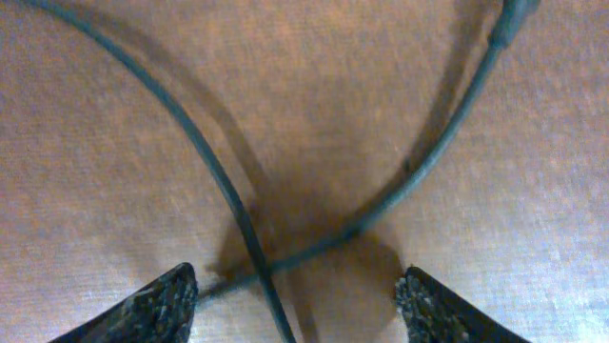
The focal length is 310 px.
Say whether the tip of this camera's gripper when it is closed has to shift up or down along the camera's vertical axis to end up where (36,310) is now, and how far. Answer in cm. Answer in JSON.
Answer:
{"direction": "down", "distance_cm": 1.8}

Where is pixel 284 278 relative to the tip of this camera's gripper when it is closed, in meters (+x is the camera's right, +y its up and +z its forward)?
(-0.006, -0.003, 0.011)

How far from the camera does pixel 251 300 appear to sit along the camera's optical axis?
0.107 metres

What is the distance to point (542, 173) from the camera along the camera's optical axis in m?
0.098

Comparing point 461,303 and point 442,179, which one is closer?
point 461,303

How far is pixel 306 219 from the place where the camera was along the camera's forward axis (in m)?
0.106

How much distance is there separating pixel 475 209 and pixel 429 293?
0.037 metres

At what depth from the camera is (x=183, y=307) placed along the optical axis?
0.271 ft

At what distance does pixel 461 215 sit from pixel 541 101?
0.148ft

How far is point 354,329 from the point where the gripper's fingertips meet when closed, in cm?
2.7

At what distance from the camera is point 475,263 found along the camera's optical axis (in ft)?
0.326

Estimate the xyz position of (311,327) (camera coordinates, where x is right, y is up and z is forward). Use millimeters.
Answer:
(2, -53, 105)

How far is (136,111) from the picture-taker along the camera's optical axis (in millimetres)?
114

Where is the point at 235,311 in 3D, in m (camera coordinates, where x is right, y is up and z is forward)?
(-0.024, -0.048, 0.108)

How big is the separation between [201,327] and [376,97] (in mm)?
101

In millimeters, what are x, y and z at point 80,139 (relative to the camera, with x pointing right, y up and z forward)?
(-86, 13, 117)

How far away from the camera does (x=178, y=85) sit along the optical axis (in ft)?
0.370

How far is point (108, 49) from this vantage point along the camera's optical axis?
0.116 m

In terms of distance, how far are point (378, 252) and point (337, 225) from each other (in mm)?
16

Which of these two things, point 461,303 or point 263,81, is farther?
point 263,81

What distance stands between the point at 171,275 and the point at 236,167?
0.042 m

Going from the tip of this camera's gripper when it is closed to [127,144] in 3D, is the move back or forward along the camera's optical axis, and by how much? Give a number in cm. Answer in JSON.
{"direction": "forward", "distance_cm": 1.9}

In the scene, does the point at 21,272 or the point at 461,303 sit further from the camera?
the point at 21,272

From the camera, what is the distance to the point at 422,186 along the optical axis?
0.335 ft
